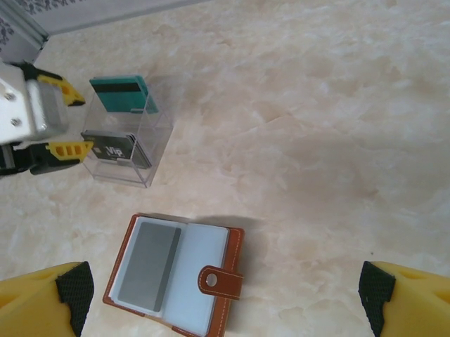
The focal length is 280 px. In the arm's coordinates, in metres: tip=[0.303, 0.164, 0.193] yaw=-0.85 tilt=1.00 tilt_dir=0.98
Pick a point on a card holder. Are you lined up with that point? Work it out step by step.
Card holder: at (221, 283)
Spot straight below the gripper: (302, 303)
Offset right in the picture: about -0.055 m
Offset up in the picture: about 0.013 m
Picture right, in the arm's axes = (cos(yaw), sin(yaw)) = (cos(-0.85), sin(-0.85)) = (0.660, -0.751)
Picture up, in the arm's axes = (-sin(yaw), cos(yaw)) = (0.751, 0.660)
Move = offset right * picture right + offset up * picture up = -0.055 * (0.660, -0.751) + 0.013 * (0.751, 0.660) = (-0.027, 0.050) m
New position = tip + move = (0.303, 0.164) + (-0.027, 0.050) = (0.276, 0.214) m
Distance to move = sqrt((-0.027)^2 + 0.050^2) = 0.057 m
Lined up (within 0.02 m)? 0.057 >= 0.02, so no
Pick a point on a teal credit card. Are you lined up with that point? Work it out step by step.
Teal credit card: at (122, 94)
Spot straight below the gripper: (302, 303)
Offset right in the picture: about -0.188 m
Offset up in the picture: about 0.252 m
Picture right, in the arm's axes = (cos(yaw), sin(yaw)) = (cos(-0.85), sin(-0.85)) = (0.660, -0.751)
Picture up, in the arm's axes = (-sin(yaw), cos(yaw)) = (0.751, 0.660)
Move = offset right * picture right + offset up * picture up = -0.188 * (0.660, -0.751) + 0.252 * (0.751, 0.660) = (0.065, 0.308) m
New position = tip + move = (0.303, 0.164) + (0.065, 0.308) = (0.368, 0.472) m
Distance to move = sqrt(0.065^2 + 0.308^2) = 0.315 m
Lined up (within 0.02 m)? 0.315 >= 0.02, so no
